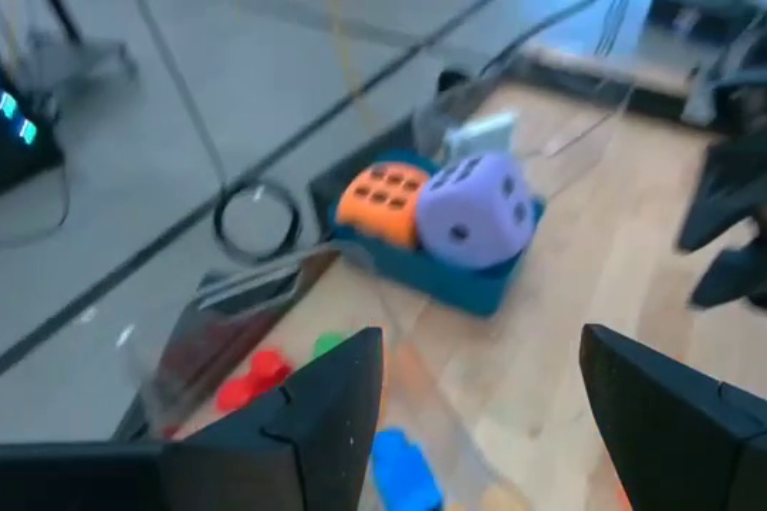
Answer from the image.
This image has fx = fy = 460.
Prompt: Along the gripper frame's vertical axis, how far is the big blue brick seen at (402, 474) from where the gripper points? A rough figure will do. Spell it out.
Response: down sixteen centimetres

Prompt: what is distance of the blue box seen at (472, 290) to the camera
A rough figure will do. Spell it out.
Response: forty centimetres

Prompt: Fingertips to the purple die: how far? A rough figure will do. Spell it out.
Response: twenty-seven centimetres

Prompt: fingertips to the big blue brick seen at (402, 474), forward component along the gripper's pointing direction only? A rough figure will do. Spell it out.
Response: eleven centimetres

